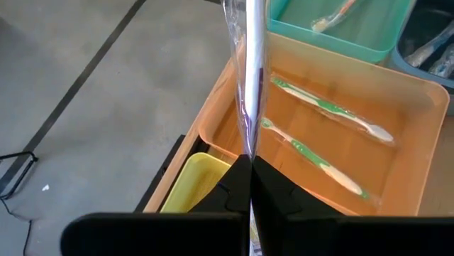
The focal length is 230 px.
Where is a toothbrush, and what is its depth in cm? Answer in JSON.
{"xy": [376, 131], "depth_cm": 30.9}
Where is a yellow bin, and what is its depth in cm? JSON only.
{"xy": [203, 170], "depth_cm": 31.5}
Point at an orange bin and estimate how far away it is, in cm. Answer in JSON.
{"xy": [401, 102], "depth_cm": 31.1}
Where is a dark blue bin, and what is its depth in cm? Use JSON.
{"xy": [433, 13], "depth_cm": 36.3}
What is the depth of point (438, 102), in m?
0.271
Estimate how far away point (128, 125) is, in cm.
138.2
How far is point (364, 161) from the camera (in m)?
0.311
